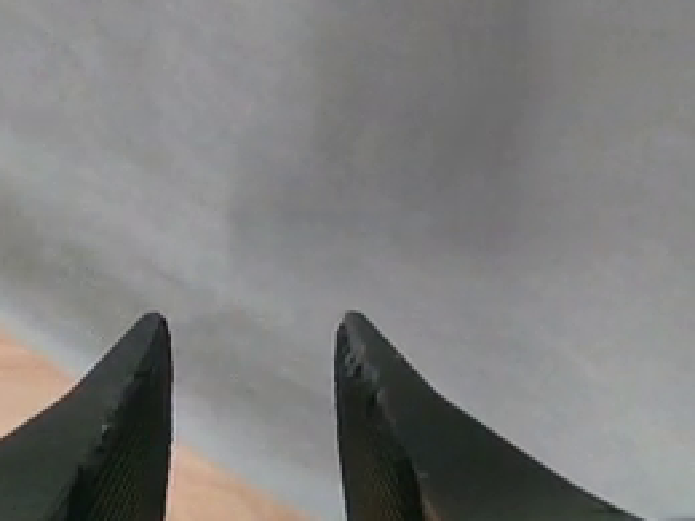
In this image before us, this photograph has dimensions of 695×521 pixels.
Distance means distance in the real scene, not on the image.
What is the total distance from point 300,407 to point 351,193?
0.046m

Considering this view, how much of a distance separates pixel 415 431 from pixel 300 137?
0.221ft

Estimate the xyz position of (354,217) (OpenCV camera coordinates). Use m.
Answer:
(0.001, -0.007, 0.166)

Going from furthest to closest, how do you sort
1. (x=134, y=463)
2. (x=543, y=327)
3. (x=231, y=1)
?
(x=543, y=327), (x=231, y=1), (x=134, y=463)

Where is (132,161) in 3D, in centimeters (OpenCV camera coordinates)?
(-3.5, -1.6, 16.4)

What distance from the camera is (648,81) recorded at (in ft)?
0.490

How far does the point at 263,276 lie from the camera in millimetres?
174

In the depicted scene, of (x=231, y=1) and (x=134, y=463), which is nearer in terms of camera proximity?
(x=134, y=463)

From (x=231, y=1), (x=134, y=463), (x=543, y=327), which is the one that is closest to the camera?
(x=134, y=463)

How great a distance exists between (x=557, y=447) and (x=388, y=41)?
3.19 inches

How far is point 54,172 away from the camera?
167 mm

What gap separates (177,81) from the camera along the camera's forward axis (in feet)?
0.512

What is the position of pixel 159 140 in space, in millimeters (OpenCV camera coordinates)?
(-30, -19, 162)

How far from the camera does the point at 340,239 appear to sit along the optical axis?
168 millimetres

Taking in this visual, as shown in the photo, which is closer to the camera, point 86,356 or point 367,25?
point 367,25

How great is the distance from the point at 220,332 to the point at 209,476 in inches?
1.39

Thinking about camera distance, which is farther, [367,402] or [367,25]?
[367,25]

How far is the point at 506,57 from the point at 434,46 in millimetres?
10

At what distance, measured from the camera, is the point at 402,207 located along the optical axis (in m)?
0.164

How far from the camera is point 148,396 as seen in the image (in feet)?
0.383

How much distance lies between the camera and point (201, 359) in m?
0.185

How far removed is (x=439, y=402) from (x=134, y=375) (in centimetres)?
3.5

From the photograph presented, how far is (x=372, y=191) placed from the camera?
0.163 m
